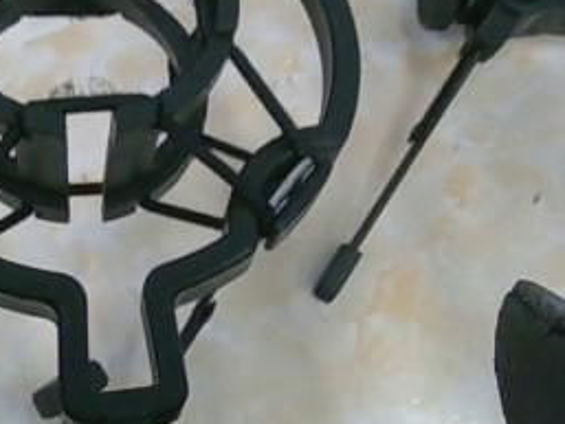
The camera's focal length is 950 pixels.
### So how far away from us is the spot at pixel (x=267, y=161) in this picture, in cm? A rough figure will do. Digits only.
16

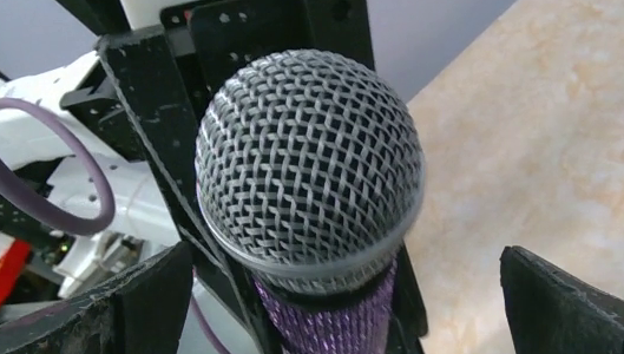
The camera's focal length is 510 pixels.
### So how far away from us is the spot at pixel (x=396, y=1) in this picture, in cm? A rough figure will do. Digits only.
68

